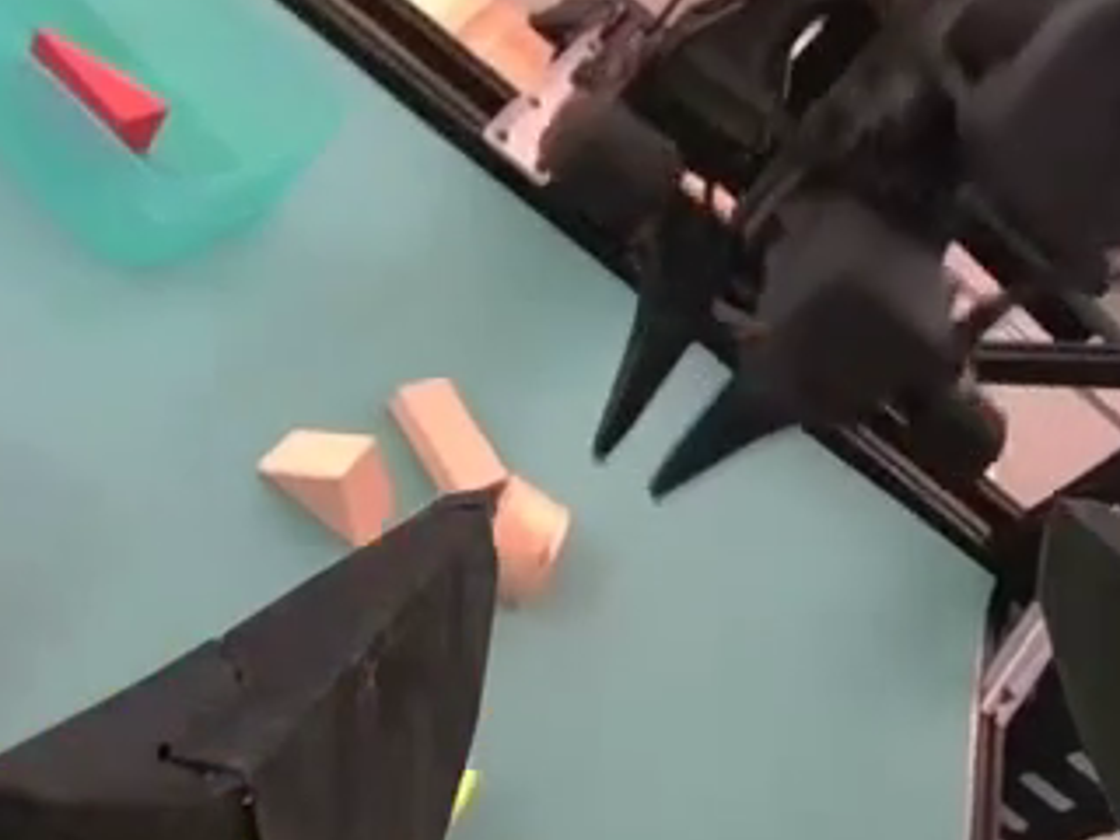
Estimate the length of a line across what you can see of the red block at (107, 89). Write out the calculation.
Actual size ≈ 6.5 cm
Edges: (46, 33), (157, 135)
Apparent size = √((157 − 46)² + (135 − 33)²) = 151 px
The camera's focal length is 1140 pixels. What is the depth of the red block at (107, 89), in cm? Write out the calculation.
Distance = focal length × actual size / apparent size = 1140 × 6.5 / 151 = 49.1 cm
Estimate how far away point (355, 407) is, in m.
0.529
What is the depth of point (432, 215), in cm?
63.8
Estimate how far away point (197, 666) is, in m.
0.070
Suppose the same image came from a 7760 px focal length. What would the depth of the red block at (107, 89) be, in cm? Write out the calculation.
Distance = focal length × actual size / apparent size = 7760 × 6.5 / 151 = 334.0 cm
